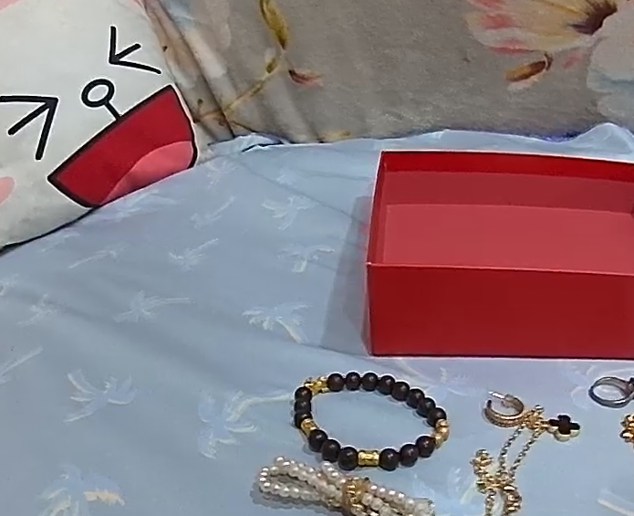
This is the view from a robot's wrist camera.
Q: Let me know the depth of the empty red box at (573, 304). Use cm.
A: It's 25.0 centimeters away.
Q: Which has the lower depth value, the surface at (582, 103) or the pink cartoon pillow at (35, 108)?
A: It looks like the pink cartoon pillow at (35, 108) is nearer.
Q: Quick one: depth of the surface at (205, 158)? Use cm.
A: Roughly 64.7 centimeters from the viewpoint.
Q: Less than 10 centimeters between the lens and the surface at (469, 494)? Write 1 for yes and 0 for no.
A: 0
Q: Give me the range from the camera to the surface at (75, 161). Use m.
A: Looks like 0.522 meters.
